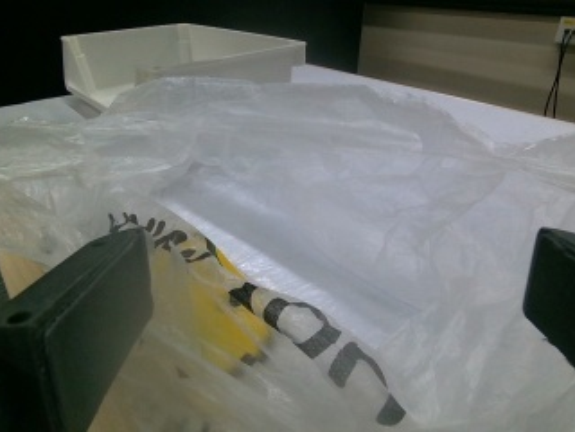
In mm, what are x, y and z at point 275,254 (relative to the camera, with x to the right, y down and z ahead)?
(-7, 26, 261)

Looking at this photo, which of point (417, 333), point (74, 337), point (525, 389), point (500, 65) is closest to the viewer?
point (74, 337)

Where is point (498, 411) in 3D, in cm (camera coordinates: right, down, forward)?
(9.3, 8.6, 16.7)

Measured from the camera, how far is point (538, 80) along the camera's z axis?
1309 millimetres

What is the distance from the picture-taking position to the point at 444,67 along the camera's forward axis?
151.8cm

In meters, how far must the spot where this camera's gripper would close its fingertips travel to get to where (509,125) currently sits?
0.41

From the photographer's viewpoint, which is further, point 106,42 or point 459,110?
point 106,42

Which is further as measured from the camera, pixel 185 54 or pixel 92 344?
pixel 185 54

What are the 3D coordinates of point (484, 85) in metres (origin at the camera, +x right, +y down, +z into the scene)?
(0.744, -0.493, 1.442)

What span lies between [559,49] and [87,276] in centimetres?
158.2

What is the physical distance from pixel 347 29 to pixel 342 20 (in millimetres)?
43

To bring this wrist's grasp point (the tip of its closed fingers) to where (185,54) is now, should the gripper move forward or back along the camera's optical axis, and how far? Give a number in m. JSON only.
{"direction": "forward", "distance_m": 0.528}

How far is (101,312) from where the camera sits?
0.236 ft

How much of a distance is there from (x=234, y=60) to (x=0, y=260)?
0.884 ft

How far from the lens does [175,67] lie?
1.190 feet

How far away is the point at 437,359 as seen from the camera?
0.618ft

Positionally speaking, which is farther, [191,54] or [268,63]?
[191,54]

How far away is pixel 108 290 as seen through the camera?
0.245ft

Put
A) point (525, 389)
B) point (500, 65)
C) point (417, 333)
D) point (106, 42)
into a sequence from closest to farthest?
1. point (525, 389)
2. point (417, 333)
3. point (106, 42)
4. point (500, 65)

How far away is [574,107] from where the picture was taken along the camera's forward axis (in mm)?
1274

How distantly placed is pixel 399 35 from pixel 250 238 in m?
1.60

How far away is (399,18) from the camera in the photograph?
1.56 m

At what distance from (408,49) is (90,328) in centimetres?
176.5

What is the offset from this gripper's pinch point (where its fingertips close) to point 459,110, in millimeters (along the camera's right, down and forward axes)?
(198, -136, 359)

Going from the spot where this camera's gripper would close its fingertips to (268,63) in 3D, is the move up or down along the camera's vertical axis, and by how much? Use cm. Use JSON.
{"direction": "up", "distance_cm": 17.4}

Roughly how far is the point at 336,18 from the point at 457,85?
1.864ft

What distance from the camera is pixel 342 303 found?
224 mm
